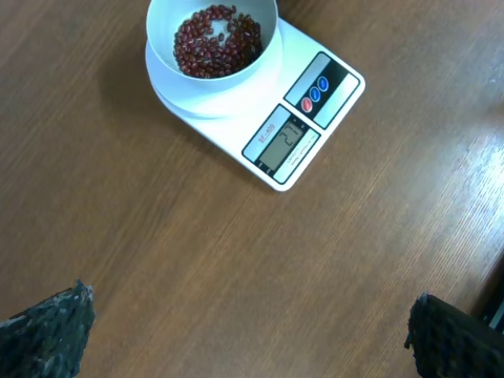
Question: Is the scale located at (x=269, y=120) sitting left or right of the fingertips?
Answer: Right.

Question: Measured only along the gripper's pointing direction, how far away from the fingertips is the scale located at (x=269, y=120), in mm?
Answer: About 280mm.

